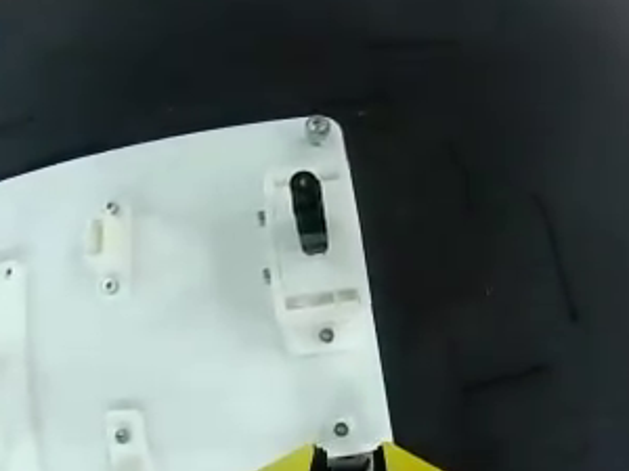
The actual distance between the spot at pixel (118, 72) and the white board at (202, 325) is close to 141 mm.
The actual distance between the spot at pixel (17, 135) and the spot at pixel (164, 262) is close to 126 mm.
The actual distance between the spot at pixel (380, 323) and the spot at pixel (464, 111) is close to 103 mm.
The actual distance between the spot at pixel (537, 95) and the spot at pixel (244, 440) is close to 201 mm.
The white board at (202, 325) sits 151 mm from the camera.
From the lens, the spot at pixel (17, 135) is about 193 mm away.
